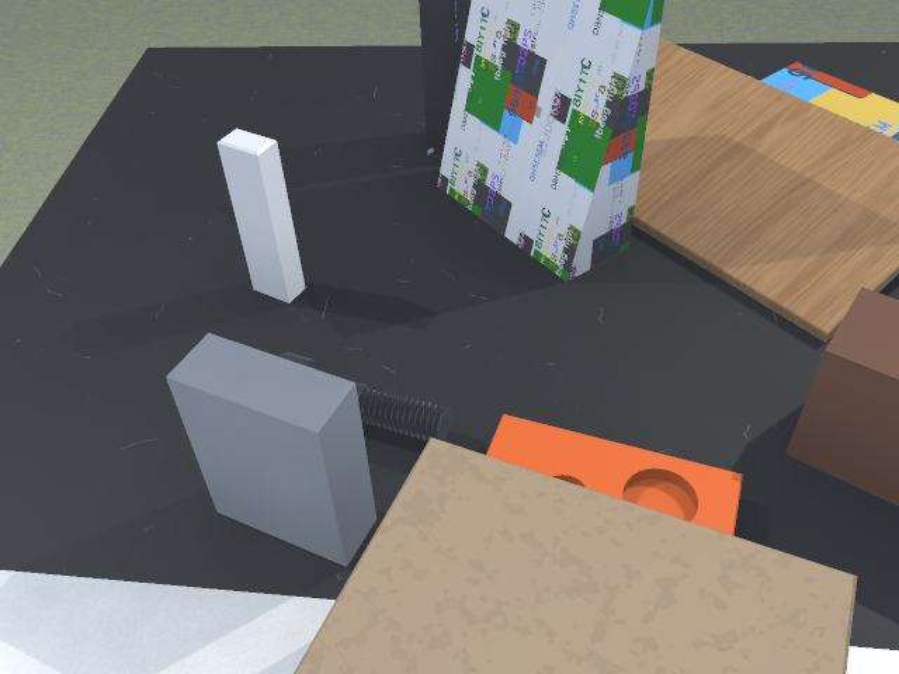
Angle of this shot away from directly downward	46°
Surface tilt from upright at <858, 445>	0°
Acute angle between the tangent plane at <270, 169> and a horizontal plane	90°
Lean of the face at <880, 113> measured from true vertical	90°
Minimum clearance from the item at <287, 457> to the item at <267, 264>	3.0 in
